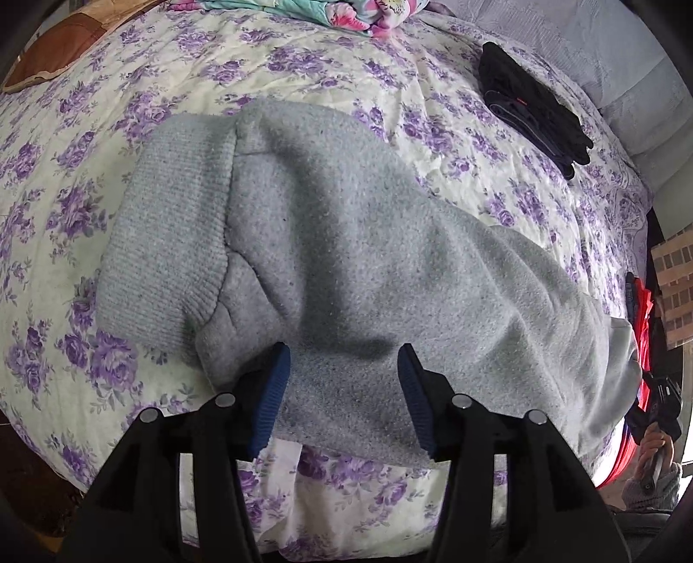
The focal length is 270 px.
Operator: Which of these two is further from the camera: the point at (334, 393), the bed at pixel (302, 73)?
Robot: The bed at pixel (302, 73).
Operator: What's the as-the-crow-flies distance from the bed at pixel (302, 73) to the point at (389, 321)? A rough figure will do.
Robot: 239 mm.
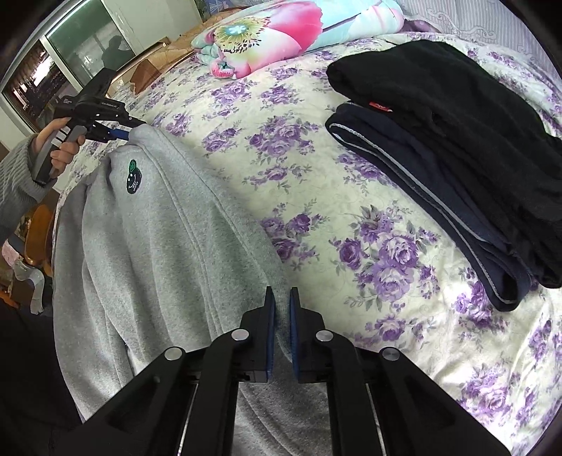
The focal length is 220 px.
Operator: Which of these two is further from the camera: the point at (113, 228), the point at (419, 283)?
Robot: The point at (113, 228).
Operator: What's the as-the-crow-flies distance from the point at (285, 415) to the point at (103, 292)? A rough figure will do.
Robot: 208 mm.
